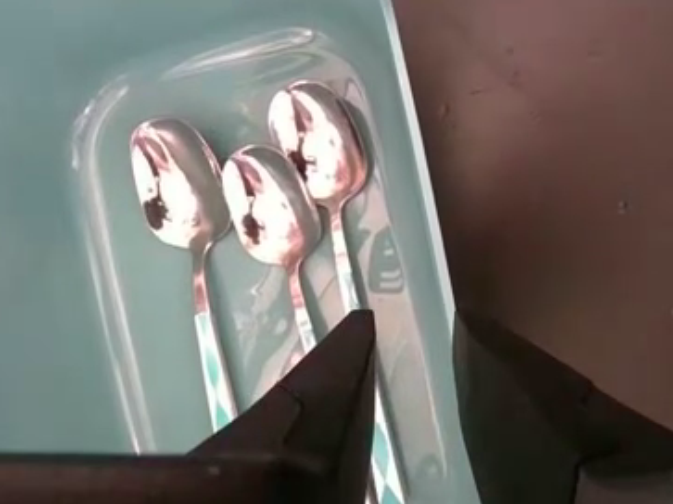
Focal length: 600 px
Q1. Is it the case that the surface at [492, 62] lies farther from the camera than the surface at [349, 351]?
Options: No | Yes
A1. Yes

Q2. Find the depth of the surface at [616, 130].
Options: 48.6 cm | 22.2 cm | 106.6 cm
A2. 22.2 cm

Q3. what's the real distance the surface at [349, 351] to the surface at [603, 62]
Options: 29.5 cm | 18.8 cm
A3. 18.8 cm

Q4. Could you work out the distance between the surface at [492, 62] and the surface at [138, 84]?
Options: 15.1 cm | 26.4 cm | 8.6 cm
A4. 15.1 cm

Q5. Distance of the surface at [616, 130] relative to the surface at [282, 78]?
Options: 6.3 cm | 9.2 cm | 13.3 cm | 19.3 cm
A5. 13.3 cm

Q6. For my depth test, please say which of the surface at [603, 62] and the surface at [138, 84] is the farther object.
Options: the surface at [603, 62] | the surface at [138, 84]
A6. the surface at [138, 84]

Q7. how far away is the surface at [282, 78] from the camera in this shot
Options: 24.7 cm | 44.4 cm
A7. 24.7 cm

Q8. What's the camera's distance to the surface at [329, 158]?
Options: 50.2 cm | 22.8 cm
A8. 22.8 cm

